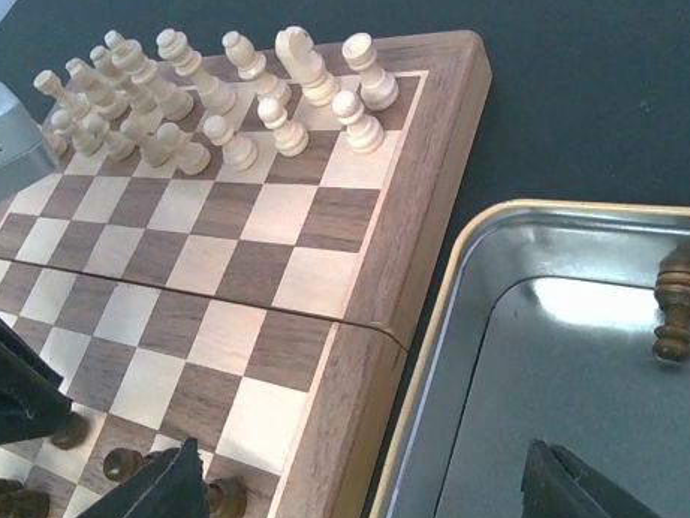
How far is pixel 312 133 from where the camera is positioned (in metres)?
0.272

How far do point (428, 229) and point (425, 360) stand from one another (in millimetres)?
76

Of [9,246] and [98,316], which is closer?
[98,316]

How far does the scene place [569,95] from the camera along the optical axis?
9.88 inches

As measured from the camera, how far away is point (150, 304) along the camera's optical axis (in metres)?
0.264

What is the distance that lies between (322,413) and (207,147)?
0.527ft

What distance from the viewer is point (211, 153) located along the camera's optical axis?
29.7 centimetres

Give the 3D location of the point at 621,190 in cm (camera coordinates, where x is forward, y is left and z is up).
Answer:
(22.1, -10.5, 2.6)

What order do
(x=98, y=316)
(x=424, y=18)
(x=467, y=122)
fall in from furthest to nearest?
(x=424, y=18) > (x=98, y=316) > (x=467, y=122)

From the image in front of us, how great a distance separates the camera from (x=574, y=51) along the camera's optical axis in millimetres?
261

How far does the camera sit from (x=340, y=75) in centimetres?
28.2

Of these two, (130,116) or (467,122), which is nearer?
(467,122)

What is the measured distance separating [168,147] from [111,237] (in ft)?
0.188

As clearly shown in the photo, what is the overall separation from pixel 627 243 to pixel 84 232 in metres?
0.261

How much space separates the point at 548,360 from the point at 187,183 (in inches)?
7.46

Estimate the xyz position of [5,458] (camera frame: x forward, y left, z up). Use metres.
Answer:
(0.259, 0.153, -0.090)

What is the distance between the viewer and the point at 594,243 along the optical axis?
0.591 feet

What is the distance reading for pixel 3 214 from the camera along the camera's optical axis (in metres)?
0.355

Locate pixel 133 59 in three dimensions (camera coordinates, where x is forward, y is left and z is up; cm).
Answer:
(29.0, 10.4, 9.8)

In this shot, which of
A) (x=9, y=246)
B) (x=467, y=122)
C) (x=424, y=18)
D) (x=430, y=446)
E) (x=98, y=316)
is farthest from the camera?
(x=9, y=246)

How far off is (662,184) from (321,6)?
0.231 metres

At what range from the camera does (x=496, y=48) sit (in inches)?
11.09

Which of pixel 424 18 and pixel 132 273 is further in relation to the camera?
pixel 424 18
